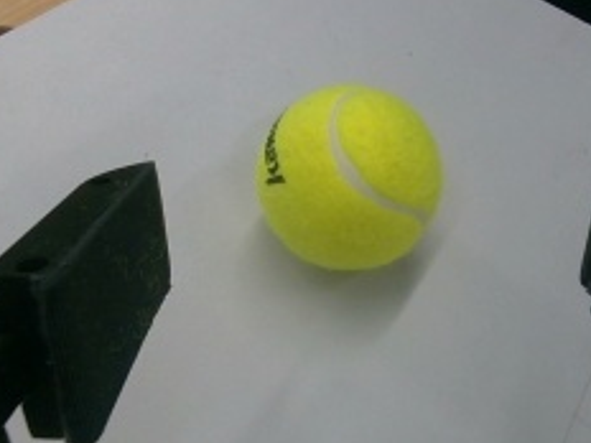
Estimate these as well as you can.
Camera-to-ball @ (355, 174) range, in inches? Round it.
7 inches.
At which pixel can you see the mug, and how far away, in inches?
I'd need a view that shows the mug, and this one doesn't.
